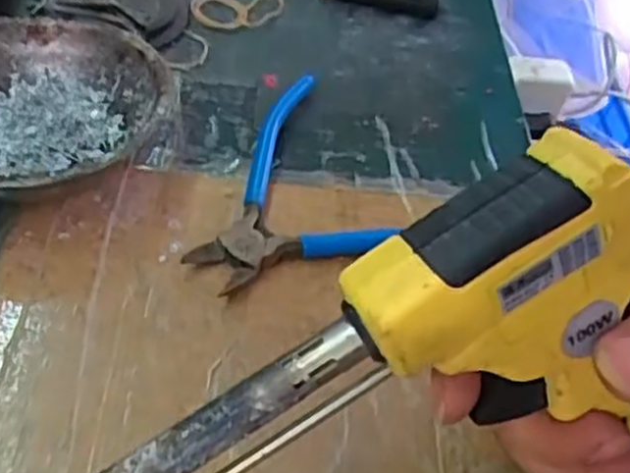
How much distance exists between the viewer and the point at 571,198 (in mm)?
198

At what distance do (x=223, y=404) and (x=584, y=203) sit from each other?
0.11 m

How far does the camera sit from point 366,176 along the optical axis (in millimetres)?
397

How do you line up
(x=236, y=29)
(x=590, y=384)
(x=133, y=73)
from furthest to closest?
(x=236, y=29), (x=133, y=73), (x=590, y=384)

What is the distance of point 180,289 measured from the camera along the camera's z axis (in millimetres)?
332

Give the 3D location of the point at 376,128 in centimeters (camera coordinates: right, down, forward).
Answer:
(3.4, -6.0, 42.2)

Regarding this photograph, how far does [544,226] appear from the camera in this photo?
198mm

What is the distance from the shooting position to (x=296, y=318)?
1.098 ft

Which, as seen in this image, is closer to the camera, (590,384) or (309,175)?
(590,384)

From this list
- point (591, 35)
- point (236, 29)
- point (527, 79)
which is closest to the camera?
point (236, 29)

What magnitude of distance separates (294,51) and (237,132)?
0.258 ft

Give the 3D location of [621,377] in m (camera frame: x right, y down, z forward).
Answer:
(0.083, 0.038, 0.215)

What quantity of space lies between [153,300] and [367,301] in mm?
151

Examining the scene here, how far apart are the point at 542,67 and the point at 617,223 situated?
384 mm

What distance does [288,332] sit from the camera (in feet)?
1.08

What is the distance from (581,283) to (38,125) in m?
0.27

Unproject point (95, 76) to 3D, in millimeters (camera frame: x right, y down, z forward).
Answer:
(-117, -85, 396)

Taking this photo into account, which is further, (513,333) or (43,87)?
(43,87)

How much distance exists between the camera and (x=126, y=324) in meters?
0.32

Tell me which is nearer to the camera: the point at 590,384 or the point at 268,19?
the point at 590,384

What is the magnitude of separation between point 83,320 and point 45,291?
23mm

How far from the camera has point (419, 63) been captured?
468mm

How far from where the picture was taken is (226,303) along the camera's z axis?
32.9 cm
